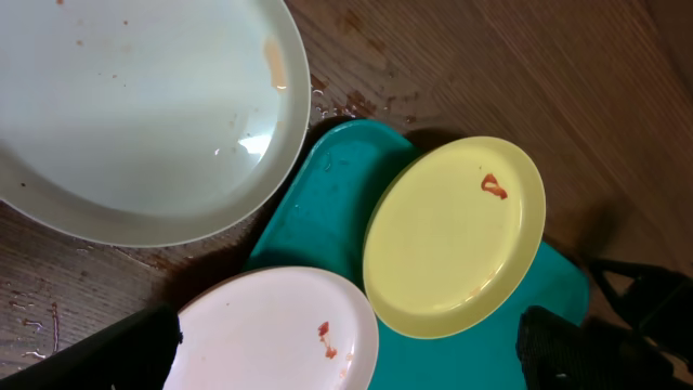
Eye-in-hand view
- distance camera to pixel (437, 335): 31.4 cm
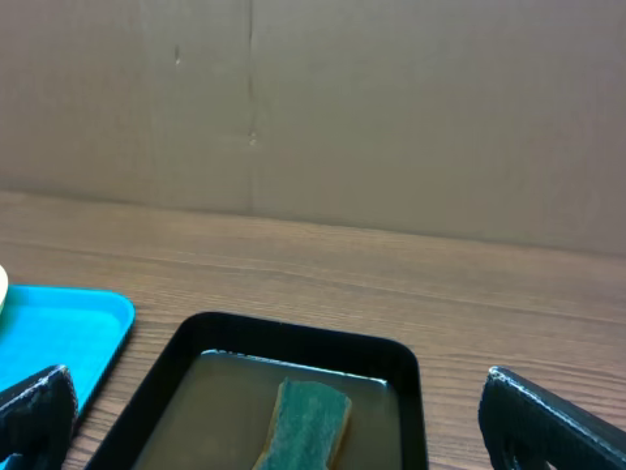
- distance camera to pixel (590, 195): 57.6 cm
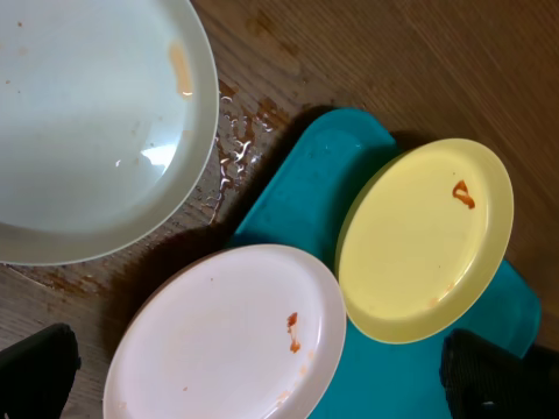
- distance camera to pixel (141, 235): 22.0 cm
